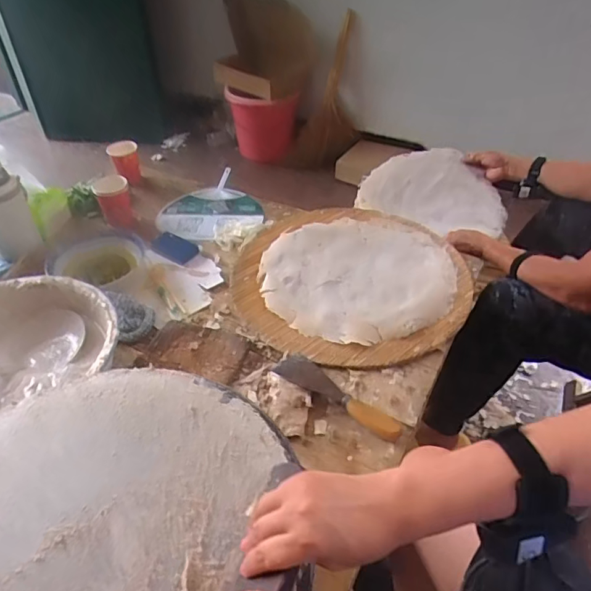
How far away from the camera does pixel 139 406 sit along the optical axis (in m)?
0.53

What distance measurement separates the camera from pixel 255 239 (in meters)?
1.06

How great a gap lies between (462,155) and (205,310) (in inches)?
35.07

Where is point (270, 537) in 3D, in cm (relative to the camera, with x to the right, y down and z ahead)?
(-1.8, 17.1, 34.7)

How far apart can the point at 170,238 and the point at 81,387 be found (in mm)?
518

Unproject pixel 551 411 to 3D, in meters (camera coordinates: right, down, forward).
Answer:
(0.695, 0.314, 1.332)

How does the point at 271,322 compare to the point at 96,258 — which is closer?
the point at 271,322

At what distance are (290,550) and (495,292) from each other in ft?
2.38

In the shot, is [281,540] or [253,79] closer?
[281,540]

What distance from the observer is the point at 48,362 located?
74.0cm

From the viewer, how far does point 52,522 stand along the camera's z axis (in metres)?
0.43

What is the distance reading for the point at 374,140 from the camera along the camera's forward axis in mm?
2576

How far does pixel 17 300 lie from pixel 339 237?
59.7 centimetres

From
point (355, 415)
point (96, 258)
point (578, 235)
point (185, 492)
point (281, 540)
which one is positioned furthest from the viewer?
point (578, 235)

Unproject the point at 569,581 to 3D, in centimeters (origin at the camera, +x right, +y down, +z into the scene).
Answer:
(26.9, 28.1, 48.3)

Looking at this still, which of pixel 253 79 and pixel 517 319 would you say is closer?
pixel 517 319

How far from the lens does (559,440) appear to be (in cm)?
36.3

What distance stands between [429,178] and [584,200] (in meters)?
0.39

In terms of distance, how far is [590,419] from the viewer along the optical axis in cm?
36.9

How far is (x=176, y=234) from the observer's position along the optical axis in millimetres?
1063

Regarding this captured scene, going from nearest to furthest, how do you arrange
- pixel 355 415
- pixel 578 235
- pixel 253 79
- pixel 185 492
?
pixel 185 492
pixel 355 415
pixel 578 235
pixel 253 79

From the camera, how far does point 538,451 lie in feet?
1.19

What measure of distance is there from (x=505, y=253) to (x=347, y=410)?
533 millimetres
